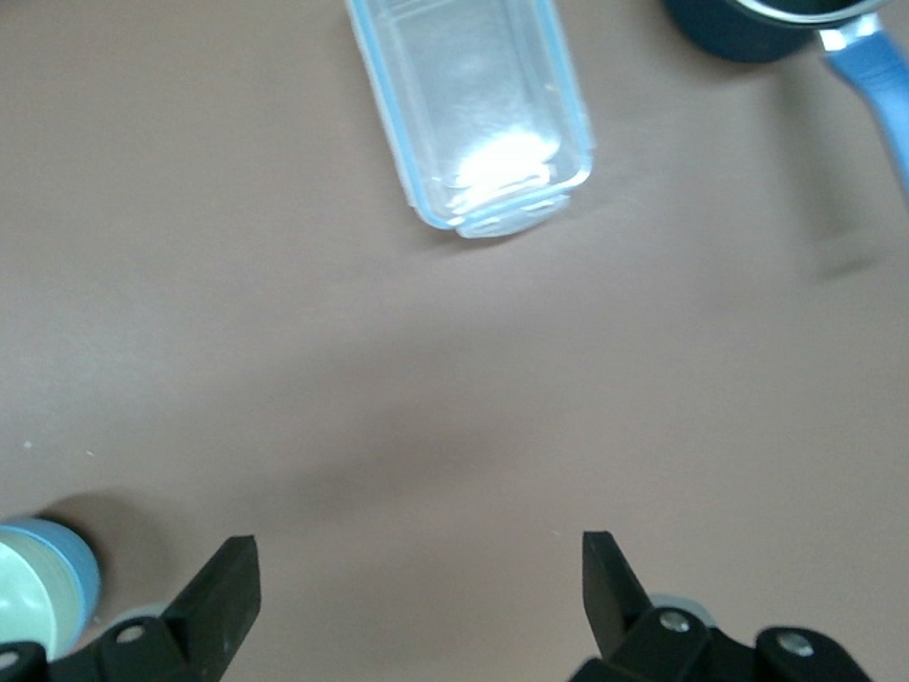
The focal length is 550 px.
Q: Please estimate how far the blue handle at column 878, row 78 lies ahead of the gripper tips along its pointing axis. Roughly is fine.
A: Estimated 225 mm.
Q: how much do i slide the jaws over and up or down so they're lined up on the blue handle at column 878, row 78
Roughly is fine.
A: 294 mm right and 212 mm up to line up with the blue handle at column 878, row 78.
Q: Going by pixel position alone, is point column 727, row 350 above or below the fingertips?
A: In the picture, point column 727, row 350 is above the fingertips.
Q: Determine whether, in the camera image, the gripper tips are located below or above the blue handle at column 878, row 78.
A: The gripper tips appear below the blue handle at column 878, row 78 in the camera image.
